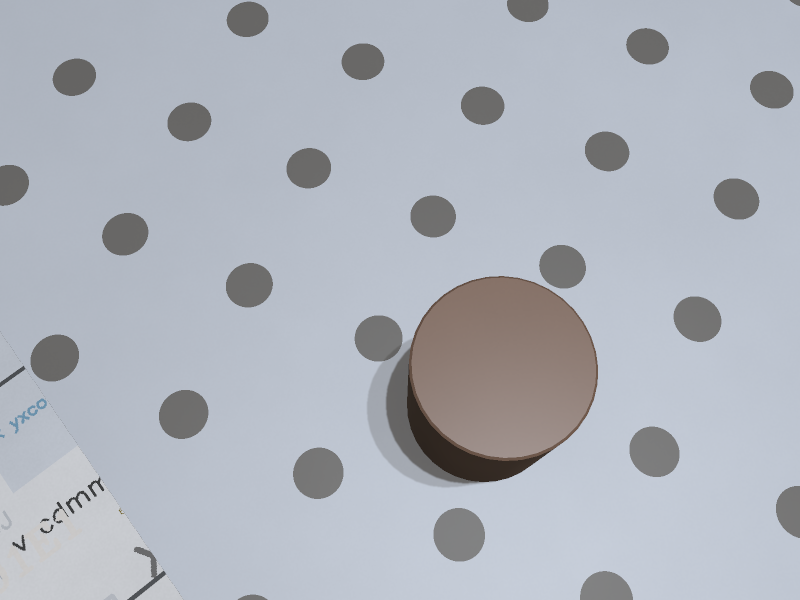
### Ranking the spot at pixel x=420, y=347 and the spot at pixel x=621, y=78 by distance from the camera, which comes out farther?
the spot at pixel x=621, y=78

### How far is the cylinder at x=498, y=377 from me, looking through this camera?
20.3 centimeters

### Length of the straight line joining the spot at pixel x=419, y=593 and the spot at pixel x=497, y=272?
10.5 centimeters

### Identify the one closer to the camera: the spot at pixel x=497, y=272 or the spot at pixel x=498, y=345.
the spot at pixel x=498, y=345

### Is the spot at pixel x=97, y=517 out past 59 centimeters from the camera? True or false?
false

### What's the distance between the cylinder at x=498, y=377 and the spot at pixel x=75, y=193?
16.8 centimeters

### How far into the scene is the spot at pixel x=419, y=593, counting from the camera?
24.1 centimeters

